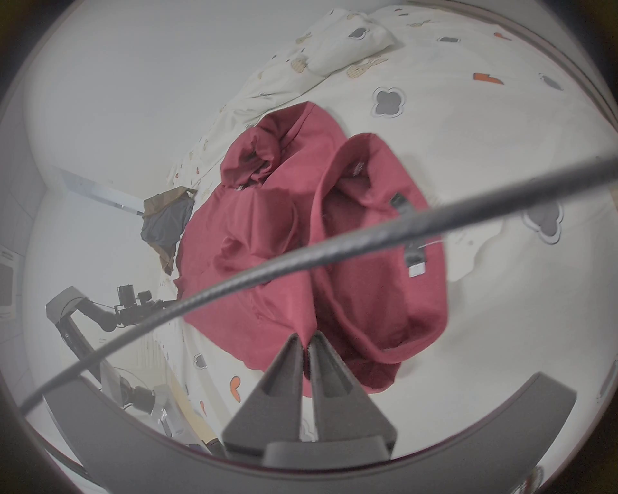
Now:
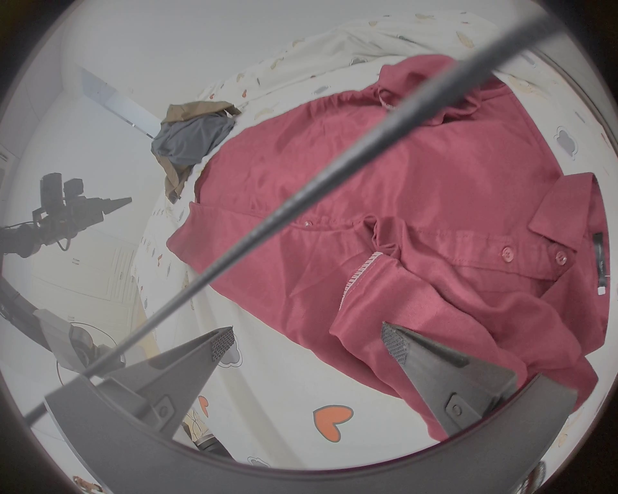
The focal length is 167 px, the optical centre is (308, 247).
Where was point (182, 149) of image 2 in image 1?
[163, 234]
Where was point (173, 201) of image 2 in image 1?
[169, 273]
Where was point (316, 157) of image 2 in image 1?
[219, 234]
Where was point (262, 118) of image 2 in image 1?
[205, 199]
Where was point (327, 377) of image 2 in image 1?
[228, 360]
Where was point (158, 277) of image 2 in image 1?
[171, 332]
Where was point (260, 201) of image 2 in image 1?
[200, 270]
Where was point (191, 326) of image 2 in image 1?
[189, 355]
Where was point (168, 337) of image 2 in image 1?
[182, 371]
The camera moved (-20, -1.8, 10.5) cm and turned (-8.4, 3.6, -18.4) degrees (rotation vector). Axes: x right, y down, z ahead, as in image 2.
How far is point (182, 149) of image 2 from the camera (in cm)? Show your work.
Match in image 1: (163, 234)
Lens distortion: too large to triangulate
Depth by eye ~ 44.0 cm
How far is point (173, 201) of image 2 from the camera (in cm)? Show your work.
Match in image 1: (169, 273)
Lens distortion: too large to triangulate
Depth by eye ~ 51.6 cm
